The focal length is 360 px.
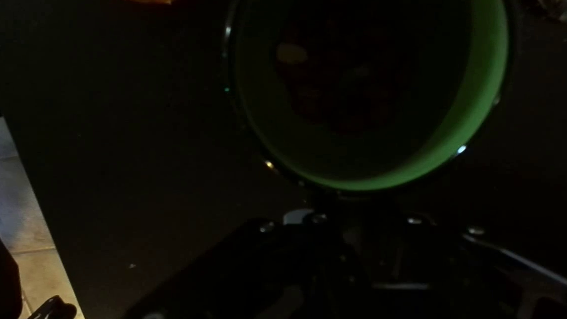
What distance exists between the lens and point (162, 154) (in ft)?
0.786

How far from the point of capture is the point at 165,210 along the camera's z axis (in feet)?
0.827

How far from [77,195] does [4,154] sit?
3.484 feet

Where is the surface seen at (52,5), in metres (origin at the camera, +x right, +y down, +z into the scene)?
(-0.135, -0.090, 0.214)

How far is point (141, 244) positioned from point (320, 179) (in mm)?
175

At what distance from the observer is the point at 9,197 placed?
3.642 ft

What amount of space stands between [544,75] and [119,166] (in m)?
0.269

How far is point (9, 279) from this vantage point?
1.250ft

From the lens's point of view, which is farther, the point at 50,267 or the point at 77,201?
the point at 50,267

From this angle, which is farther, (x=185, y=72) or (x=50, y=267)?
(x=50, y=267)

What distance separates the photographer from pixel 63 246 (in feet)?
0.876

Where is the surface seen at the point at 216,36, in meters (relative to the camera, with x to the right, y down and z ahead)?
(-0.040, -0.072, 0.216)

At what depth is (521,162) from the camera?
0.762ft

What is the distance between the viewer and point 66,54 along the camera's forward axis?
0.222 m

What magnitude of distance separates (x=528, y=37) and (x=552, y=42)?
14 millimetres

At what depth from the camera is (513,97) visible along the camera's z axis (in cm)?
22.1

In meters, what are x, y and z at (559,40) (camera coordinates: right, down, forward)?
(0.156, -0.067, 0.210)

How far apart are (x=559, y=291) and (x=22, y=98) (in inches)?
11.23

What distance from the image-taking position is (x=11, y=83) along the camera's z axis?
0.751 feet

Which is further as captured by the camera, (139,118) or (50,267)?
(50,267)

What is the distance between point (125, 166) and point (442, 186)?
21.0 cm
